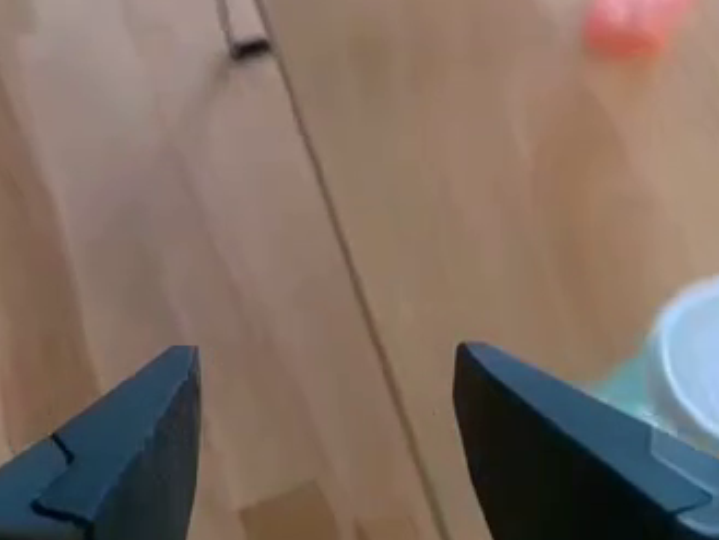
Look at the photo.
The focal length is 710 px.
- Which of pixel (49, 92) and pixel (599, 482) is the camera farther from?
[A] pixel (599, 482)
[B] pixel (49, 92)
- B
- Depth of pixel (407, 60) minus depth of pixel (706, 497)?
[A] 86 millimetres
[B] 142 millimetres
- B
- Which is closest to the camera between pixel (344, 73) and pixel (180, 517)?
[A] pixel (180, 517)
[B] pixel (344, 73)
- A
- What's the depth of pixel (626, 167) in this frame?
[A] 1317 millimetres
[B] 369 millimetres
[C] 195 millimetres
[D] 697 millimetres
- C
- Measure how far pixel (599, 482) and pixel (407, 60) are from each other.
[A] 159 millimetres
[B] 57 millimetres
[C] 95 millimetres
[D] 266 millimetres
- A
